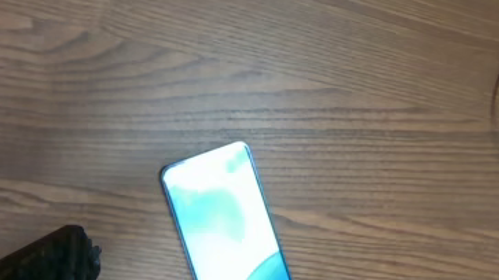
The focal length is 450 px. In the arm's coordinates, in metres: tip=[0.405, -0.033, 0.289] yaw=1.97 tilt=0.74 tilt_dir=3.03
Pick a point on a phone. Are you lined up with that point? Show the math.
Phone: at (212, 185)
Where the gripper would land if lowered straight down: (156, 186)
Error right in the image ≈ 0.043 m
Error up in the image ≈ 0.001 m
Image right, in the arm's axes = (cos(yaw), sin(yaw)) = (cos(1.97), sin(1.97)) = (-0.389, 0.921)
Image up, in the arm's axes = (-sin(yaw), cos(yaw)) = (-0.921, -0.389)
Move = error right · image right + error up · image up = 0.043 · (-0.389, 0.921) + 0.001 · (-0.921, -0.389) = (-0.018, 0.039) m
New position = tip + move = (0.405, -0.033) + (-0.018, 0.039) = (0.387, 0.006) m
Length of the move = √((-0.018)² + 0.039²) = 0.043 m
Lined up (within 0.02 m)? 0.043 ≥ 0.02, so no
